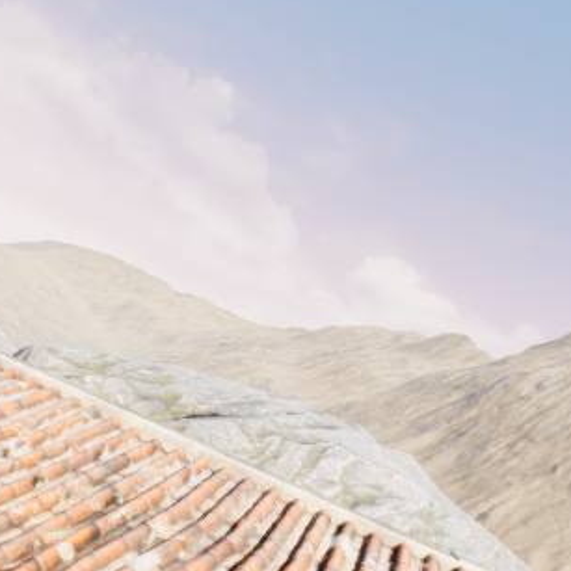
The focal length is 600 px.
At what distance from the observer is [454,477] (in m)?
41.2

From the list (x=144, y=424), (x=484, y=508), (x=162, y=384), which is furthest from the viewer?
(x=484, y=508)

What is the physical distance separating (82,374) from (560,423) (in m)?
41.7

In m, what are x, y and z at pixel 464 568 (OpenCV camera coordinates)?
(1.14, 1.83, 3.68)

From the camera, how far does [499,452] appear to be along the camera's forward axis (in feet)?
141

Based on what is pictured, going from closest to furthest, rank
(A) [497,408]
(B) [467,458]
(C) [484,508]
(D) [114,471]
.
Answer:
(D) [114,471]
(C) [484,508]
(B) [467,458]
(A) [497,408]

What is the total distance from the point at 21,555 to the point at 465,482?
1637 inches

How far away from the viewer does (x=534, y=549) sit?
99.8 feet

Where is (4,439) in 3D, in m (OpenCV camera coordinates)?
(-1.73, 0.97, 3.54)

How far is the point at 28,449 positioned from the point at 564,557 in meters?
33.6

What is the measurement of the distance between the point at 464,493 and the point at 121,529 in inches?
1550

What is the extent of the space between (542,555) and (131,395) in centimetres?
2582

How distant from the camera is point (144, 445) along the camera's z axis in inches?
159

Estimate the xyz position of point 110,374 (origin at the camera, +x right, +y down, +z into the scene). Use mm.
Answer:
(-4639, 2449, 15477)

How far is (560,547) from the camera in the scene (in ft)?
101

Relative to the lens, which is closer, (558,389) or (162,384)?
(162,384)

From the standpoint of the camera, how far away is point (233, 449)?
13396mm

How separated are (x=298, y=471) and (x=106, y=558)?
11511mm

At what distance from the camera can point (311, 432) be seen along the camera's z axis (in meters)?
16.8

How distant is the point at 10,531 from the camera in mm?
2725

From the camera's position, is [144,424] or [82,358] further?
[82,358]

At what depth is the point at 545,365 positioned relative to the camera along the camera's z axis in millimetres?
63280
